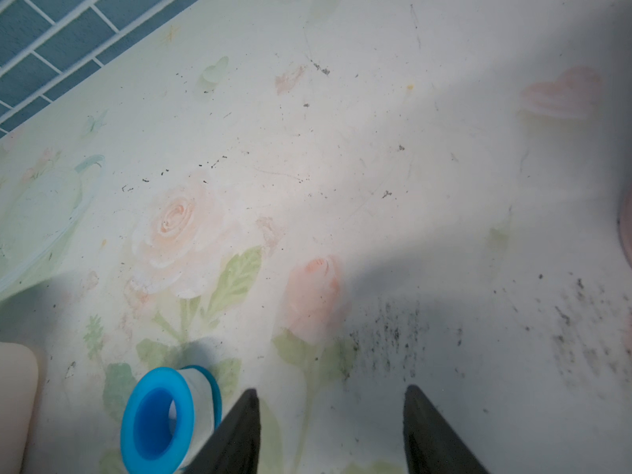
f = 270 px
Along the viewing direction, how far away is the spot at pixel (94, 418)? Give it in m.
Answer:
The spot at pixel (94, 418) sits about 0.199m away.
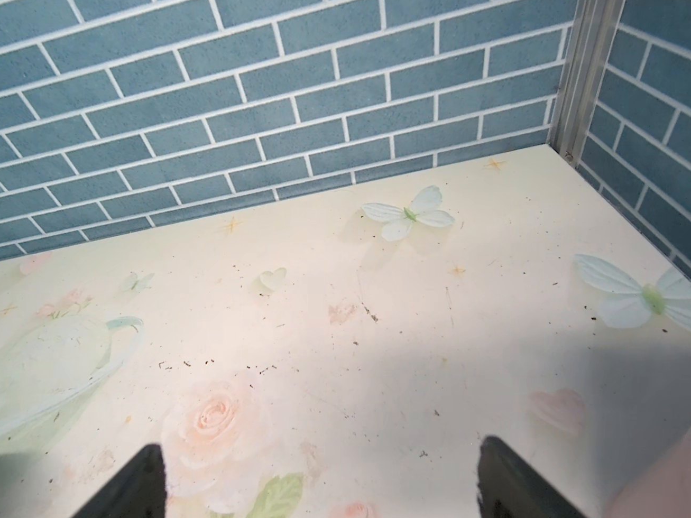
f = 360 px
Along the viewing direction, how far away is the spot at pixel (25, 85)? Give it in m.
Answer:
The spot at pixel (25, 85) sits about 0.417m away.
